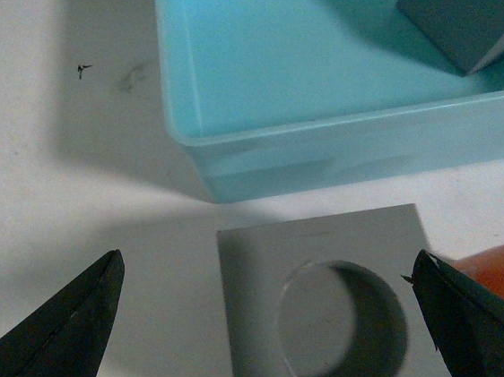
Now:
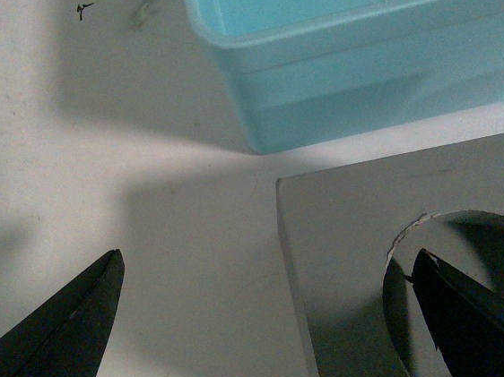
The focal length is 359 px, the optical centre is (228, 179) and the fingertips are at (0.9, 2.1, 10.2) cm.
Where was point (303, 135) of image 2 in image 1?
[251, 192]
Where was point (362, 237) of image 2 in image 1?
[268, 274]
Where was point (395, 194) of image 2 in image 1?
[293, 247]
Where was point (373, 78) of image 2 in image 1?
[297, 160]
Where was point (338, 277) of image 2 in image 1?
[250, 300]
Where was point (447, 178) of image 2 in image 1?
[326, 238]
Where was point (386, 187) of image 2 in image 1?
[287, 241]
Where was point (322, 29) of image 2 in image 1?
[256, 137]
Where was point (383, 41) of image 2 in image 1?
[301, 142]
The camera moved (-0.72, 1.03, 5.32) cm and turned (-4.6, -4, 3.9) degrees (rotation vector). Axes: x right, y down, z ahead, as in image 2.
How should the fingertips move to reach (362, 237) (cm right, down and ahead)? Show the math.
Same point in image 1: (268, 274)
Lens distortion: small
With the camera's turn undone = (268, 274) rotated by (4.6, 4, -3.9) degrees = (298, 241)
Shift in x = 298 − 362 = -64 px
Pixels from centre = 298 − 228 = 70 px
Depth = (focal length × move right − pixels from centre × move ahead) ÷ shift = (359 × (-0.72) − 70 × 5.32) ÷ (-64) = (-258.48 − 372.4) ÷ (-64) = -630.88 ÷ (-64) = 9.9 cm
Right of the camera = (x − centre x) × depth ÷ focal length = (362 − 228) × 9.9 ÷ 359 = 3.7 cm
Down from the camera = (y − centre y) × depth ÷ focal length = (237 − 179) × 9.9 ÷ 359 = 1.6 cm
From the fingertips = (right, down, depth) − fingertips = (3.7, 1.6, 9.9) − (0.9, 2.1, 10.2) = (2.8, -0.5, -0.3) cm
Between the fingers? maybe
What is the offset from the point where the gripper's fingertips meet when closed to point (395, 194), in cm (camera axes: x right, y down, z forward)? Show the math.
Same point in image 1: (293, 247)
Lens distortion: small
With the camera's turn undone = (293, 247) rotated by (4.6, 4, -3.9) degrees = (322, 213)
Shift in x = 322 − 395 = -73 px
Pixels from centre = 322 − 228 = 94 px
Depth = (focal length × move right − pixels from centre × move ahead) ÷ shift = (359 × (-0.72) − 94 × 5.32) ÷ (-73) = (-258.48 − 500.08) ÷ (-73) = -758.56 ÷ (-73) = 10.4 cm
Right of the camera = (x − centre x) × depth ÷ focal length = (395 − 228) × 10.4 ÷ 359 = 4.8 cm
Down from the camera = (y − centre y) × depth ÷ focal length = (194 − 179) × 10.4 ÷ 359 = 0.4 cm
From the fingertips = (right, down, depth) − fingertips = (4.8, 0.4, 10.4) − (0.9, 2.1, 10.2) = (3.9, -1.7, 0.2) cm
Between the fingers? maybe
